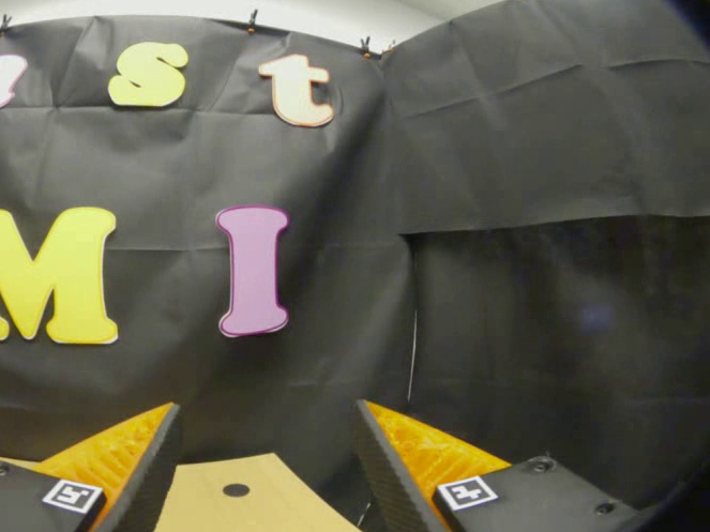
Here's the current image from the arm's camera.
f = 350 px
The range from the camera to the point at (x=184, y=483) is 52.8 cm.
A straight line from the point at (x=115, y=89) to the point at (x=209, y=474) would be 118.4 cm long.
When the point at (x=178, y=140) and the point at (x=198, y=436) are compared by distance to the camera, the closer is the point at (x=198, y=436).
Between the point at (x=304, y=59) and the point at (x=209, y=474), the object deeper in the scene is the point at (x=304, y=59).
